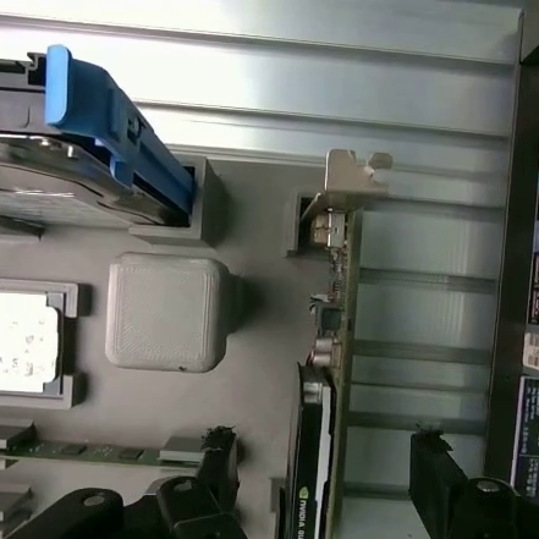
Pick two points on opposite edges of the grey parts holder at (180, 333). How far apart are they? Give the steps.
True span ~ 2.8 cm
Edges: (169, 371), (175, 257)
Span in the image = sqrt((175 - 169)**2 + (371 - 257)**2) = 114 px
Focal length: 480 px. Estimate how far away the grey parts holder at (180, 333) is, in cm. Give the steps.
Depth = focal length * true span / span in the image = 480 * 2.8 / 114 = 11.8 cm
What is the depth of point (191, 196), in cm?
21.8
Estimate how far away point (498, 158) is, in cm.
26.4
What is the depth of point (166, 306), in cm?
11.8
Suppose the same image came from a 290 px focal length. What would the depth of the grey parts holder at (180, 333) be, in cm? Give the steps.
Depth = focal length * true span / span in the image = 290 * 2.8 / 114 = 7.1 cm
